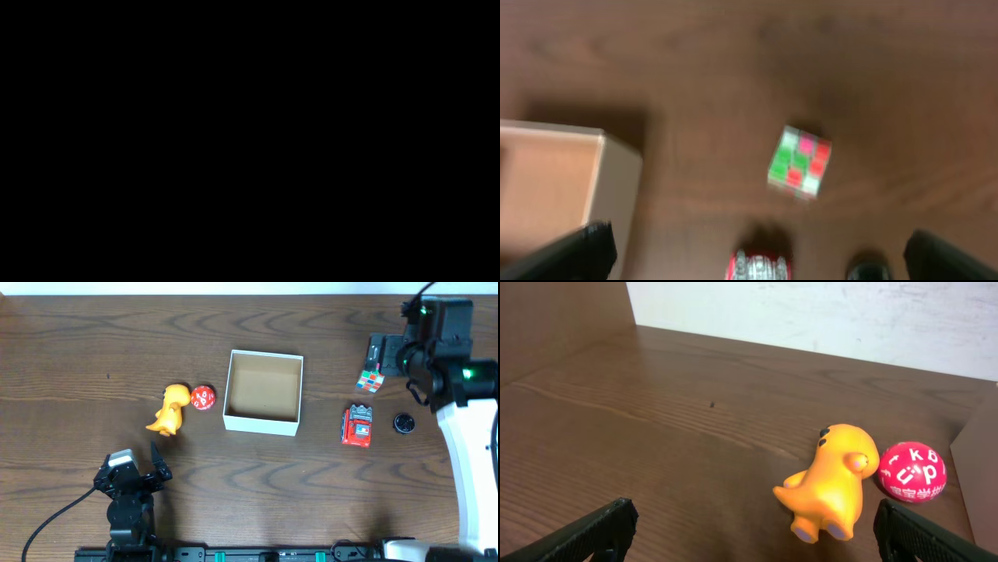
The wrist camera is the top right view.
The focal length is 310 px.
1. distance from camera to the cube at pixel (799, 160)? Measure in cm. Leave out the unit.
33.5
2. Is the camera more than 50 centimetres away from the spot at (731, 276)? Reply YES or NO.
NO
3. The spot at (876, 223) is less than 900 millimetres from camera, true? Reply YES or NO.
YES
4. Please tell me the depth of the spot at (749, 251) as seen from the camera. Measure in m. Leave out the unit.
0.365
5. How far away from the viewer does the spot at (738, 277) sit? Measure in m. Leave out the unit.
0.306
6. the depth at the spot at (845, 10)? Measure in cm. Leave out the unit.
45.0
